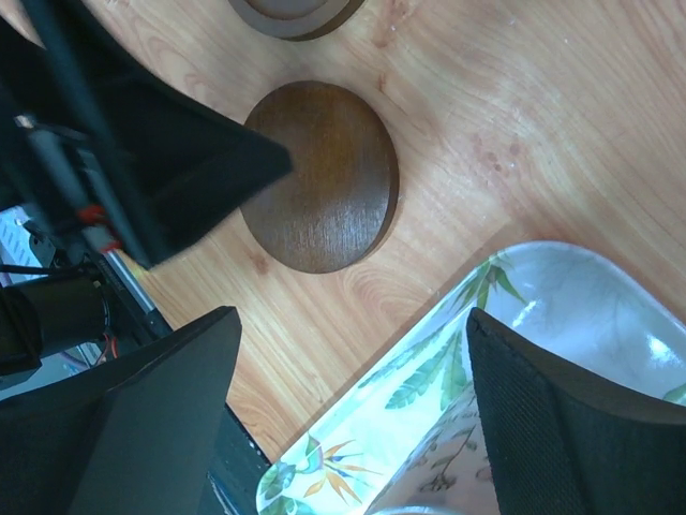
pixel (143, 214) z-depth - 165 mm
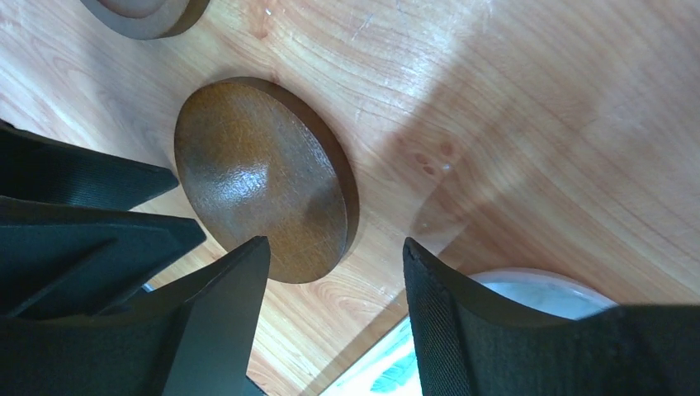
pixel (473, 62) z-depth - 112 mm
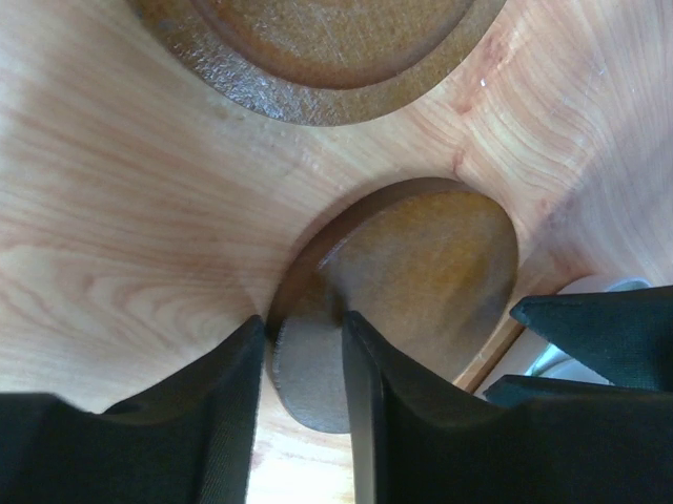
pixel (325, 91) z-depth - 111 mm
